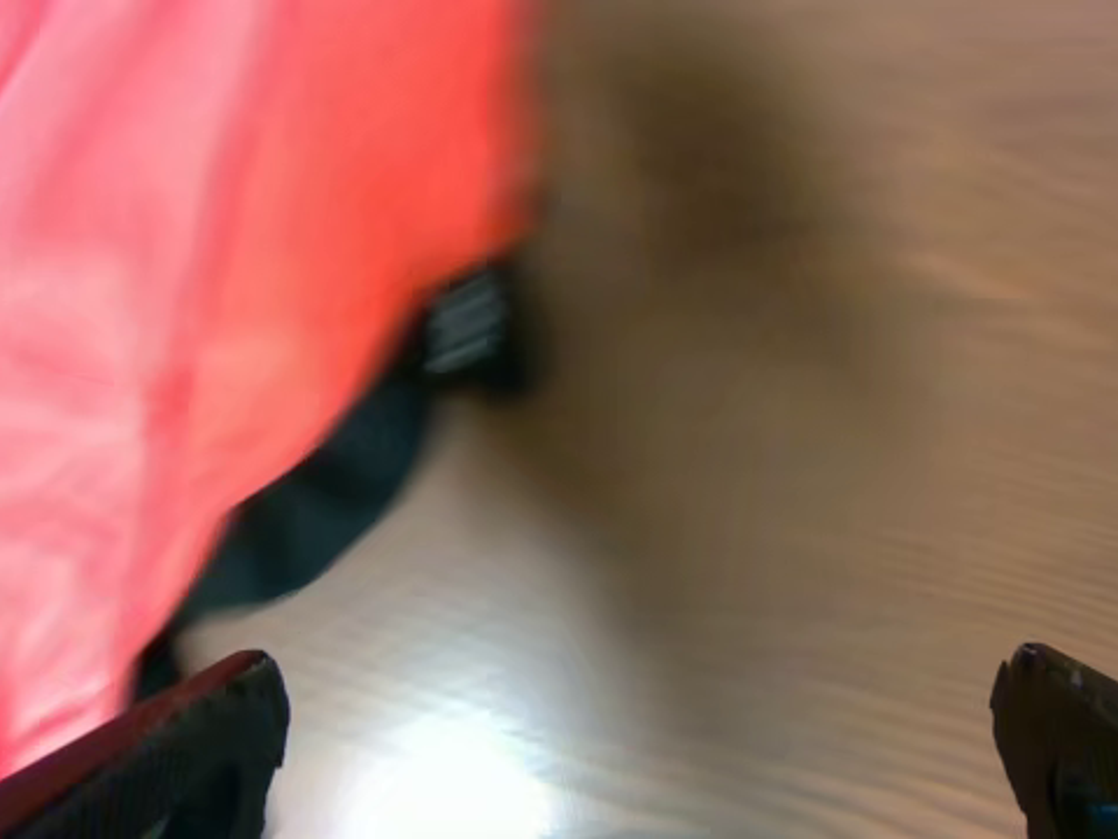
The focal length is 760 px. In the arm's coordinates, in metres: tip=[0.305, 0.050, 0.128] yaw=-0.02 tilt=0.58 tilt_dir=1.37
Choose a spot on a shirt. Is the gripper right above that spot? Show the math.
Shirt: at (124, 350)
Going straight down, the gripper lands at: (583, 580)
Offset right in the image ≈ -0.129 m
Offset up in the image ≈ 0.063 m
Image right, in the arm's axes = (cos(yaw), sin(yaw)) = (cos(-0.02), sin(-0.02)) = (1.000, -0.020)
Image up, in the arm's axes = (-sin(yaw), cos(yaw)) = (0.020, 1.000)
Move = offset right · image right + offset up · image up = -0.129 · (1.000, -0.020) + 0.063 · (0.020, 1.000) = (-0.128, 0.066) m
New position = tip + move = (0.305, 0.050) + (-0.128, 0.066) = (0.177, 0.116) m
Distance to move = √((-0.128)² + 0.066²) = 0.144 m
Lined up (within 0.02 m)? 0.144 ≥ 0.02, so no
